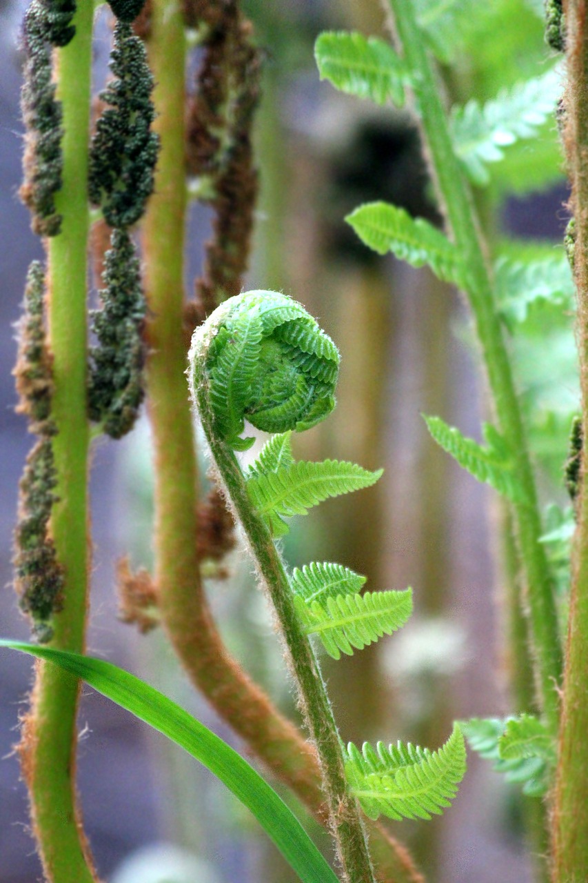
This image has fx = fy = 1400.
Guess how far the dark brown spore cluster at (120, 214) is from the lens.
The depth is 30.3 cm.

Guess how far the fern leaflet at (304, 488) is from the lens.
The depth is 27.0 cm.

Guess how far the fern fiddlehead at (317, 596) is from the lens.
The depth is 27.5 cm.

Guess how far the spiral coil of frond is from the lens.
The depth is 25.9 cm.

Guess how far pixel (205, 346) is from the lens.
The depth is 25.1 cm.

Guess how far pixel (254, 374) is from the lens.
The depth is 25.6 cm.

